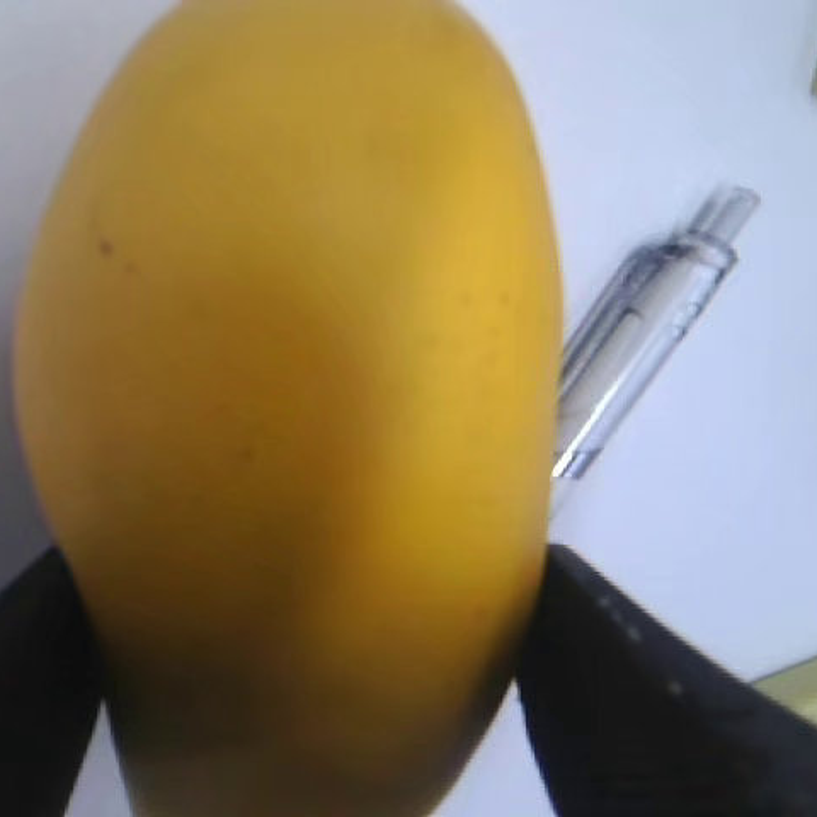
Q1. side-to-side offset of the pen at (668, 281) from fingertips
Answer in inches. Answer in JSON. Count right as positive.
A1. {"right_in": 2.4}

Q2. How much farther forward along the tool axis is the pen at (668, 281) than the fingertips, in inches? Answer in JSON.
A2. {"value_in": 1.4}

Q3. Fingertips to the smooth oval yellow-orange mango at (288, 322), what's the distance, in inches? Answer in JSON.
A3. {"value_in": 2.4}

